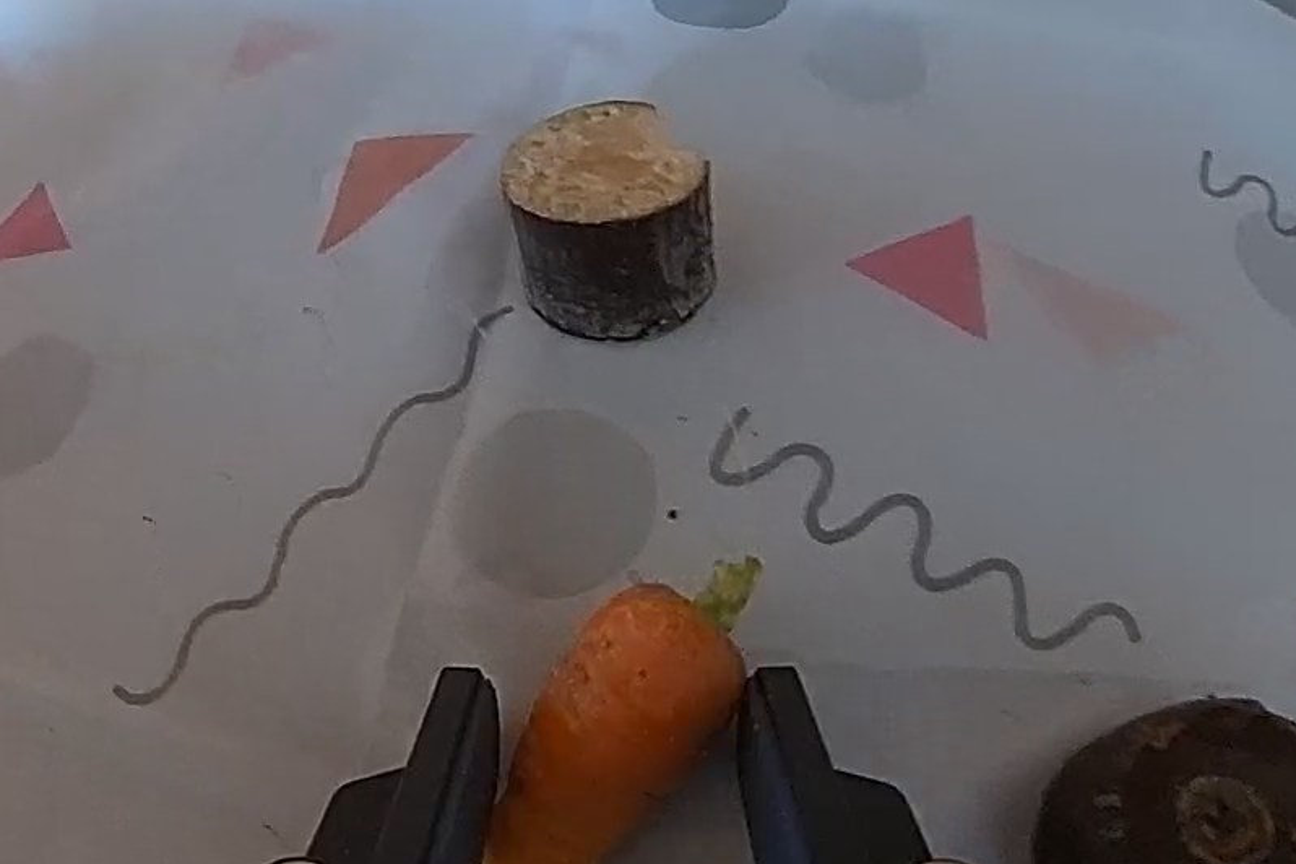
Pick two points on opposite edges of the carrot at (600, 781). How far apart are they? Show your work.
Real size ≈ 1.7 cm
Opposite edges: (525, 727), (645, 814)
Apparent size = √((645 - 525)² + (814 - 727)²) = 148 px
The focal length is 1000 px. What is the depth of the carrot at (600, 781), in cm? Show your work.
Distance = focal length · real size / apparent size = 1000 · 1.7 / 148 = 11.5 cm
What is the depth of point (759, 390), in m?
0.15
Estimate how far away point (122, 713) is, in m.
0.13
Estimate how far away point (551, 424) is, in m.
0.15
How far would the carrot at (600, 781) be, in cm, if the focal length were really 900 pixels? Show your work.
Distance = focal length · real size / apparent size = 900 · 1.7 / 148 = 10.3 cm
